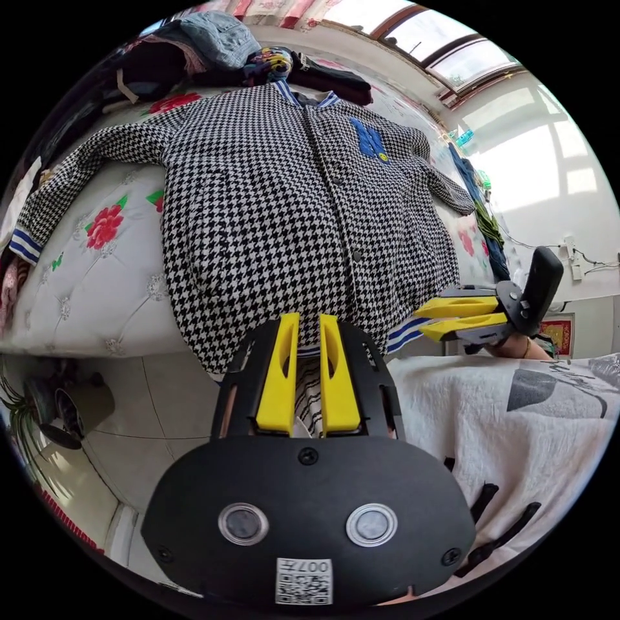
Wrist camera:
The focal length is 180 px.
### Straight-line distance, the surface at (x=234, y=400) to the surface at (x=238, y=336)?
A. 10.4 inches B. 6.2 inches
B

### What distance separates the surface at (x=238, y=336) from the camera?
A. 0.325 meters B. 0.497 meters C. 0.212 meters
C

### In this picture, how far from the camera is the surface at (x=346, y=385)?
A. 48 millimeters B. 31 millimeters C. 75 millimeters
C

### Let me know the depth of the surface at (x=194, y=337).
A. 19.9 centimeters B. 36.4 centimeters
A

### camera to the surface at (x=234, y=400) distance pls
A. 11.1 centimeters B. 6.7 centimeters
B

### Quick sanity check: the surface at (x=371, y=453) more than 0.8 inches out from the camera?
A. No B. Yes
B

